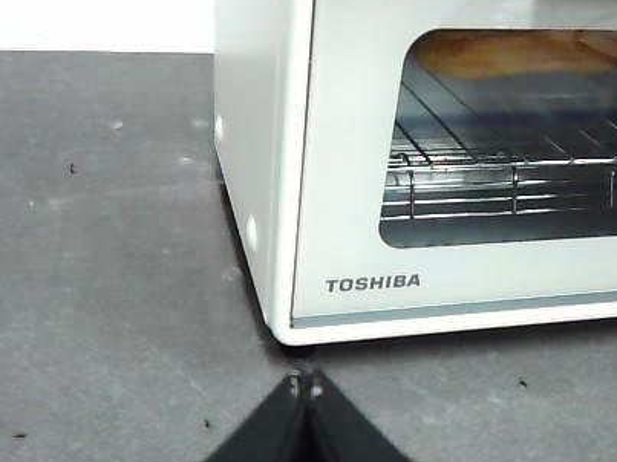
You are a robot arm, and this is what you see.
Q1. How far is the spot at pixel (161, 71) beyond the spot at pixel (182, 412) as seen from the camera in cm?
A1. 37.8 centimetres

Q2. How far is the spot at pixel (71, 341) beyond the spot at pixel (118, 435) as seen from the camera in cm?
A2. 4.5 centimetres

Q3. How far is the spot at pixel (120, 389) beyond the spot at pixel (306, 63) as seen from the camera in cm?
A3. 6.6 centimetres

Q4. If you measured straight from the spot at pixel (71, 341) to the spot at pixel (120, 389) with a ruler, what would you get in cm?
A4. 4.1 centimetres

Q5. How much is the distance from the spot at pixel (161, 71) to the spot at pixel (182, 412) in cm?
A5. 45.0 centimetres

Q6. Give me the depth of the spot at pixel (607, 314). Measure in cm.
A6. 32.7 centimetres

Q7. What's the as-the-crow-flies distance from the spot at pixel (607, 314) to the spot at pixel (306, 63) in cm?
A7. 19.5 centimetres

